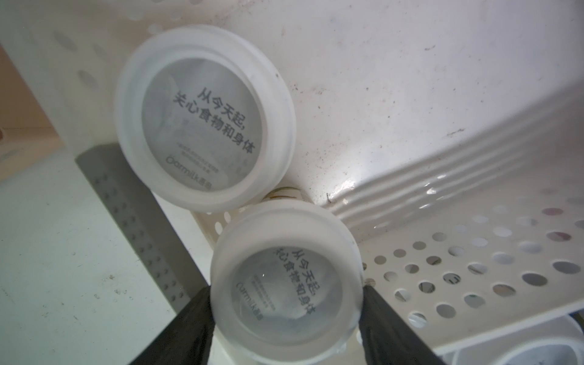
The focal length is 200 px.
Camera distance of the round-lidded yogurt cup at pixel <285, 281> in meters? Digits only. 0.086
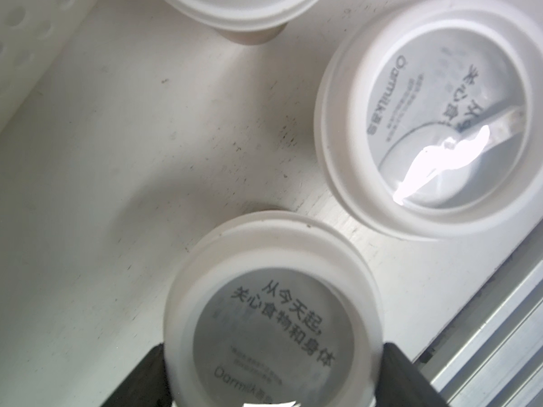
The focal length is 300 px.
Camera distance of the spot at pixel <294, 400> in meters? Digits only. 0.094
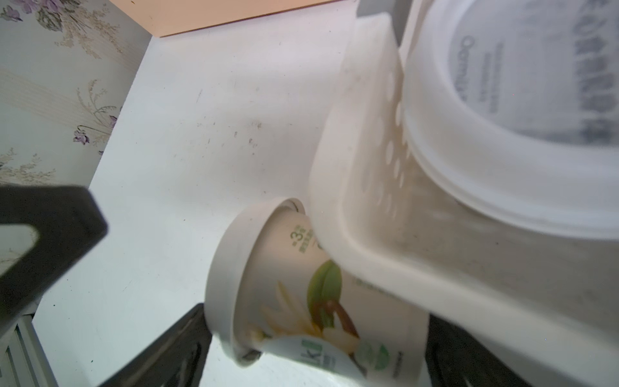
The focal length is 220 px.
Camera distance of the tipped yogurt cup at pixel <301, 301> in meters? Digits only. 0.073
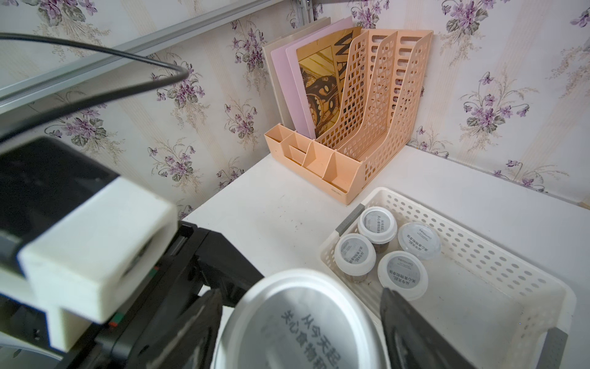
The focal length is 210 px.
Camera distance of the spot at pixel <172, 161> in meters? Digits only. 0.588
